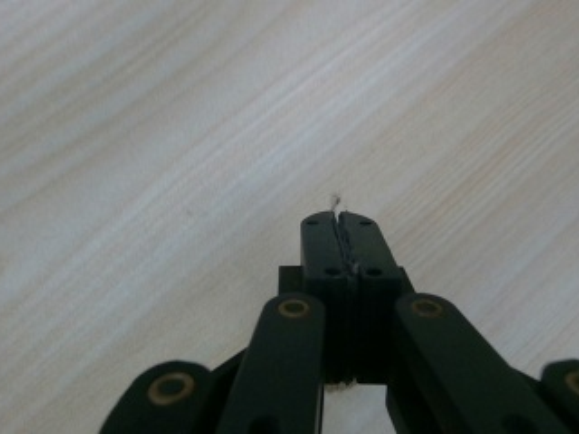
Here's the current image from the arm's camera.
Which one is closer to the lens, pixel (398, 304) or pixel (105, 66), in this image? pixel (398, 304)
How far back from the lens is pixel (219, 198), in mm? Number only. 152
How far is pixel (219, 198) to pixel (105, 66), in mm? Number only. 69
